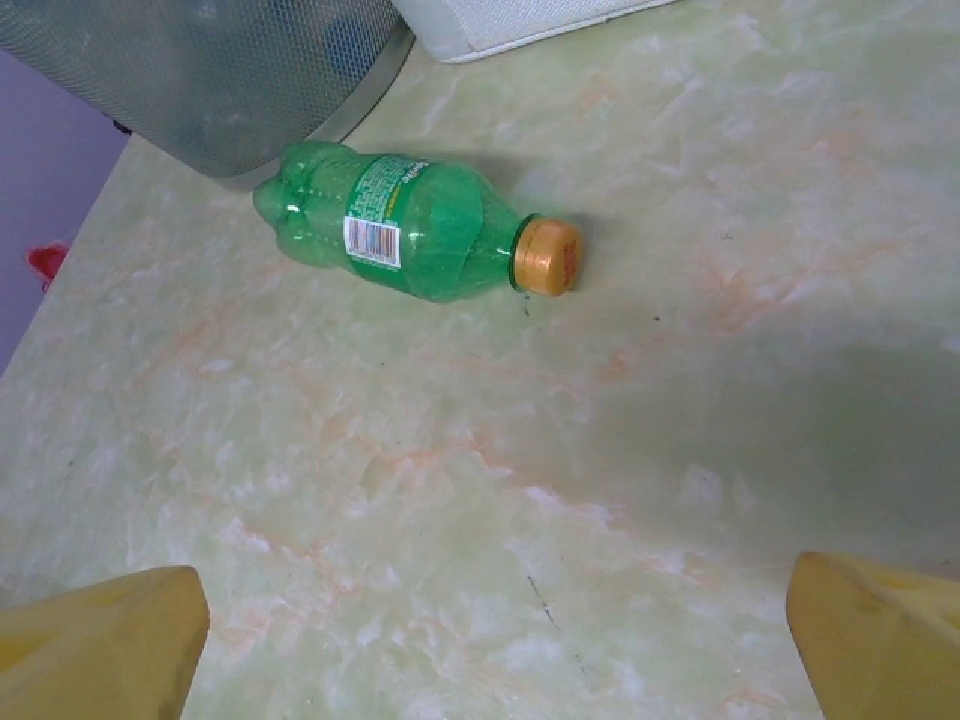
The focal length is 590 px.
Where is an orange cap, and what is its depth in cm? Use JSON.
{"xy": [548, 254], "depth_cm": 22.4}
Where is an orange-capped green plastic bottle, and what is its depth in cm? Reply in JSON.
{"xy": [422, 228], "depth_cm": 23.6}
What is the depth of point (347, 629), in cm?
24.5
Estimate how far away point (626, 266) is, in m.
0.24
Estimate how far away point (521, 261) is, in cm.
22.9
